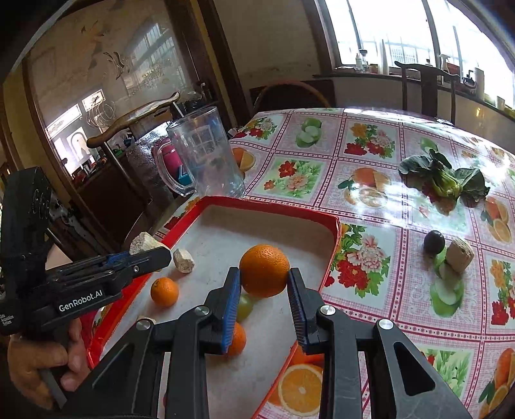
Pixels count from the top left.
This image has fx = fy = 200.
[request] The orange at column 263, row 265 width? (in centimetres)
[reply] 3.0 cm
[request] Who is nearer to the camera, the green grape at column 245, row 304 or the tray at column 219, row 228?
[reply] the green grape
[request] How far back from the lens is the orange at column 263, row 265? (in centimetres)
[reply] 11.7 cm
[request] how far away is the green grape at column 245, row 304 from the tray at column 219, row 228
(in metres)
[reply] 0.133 m
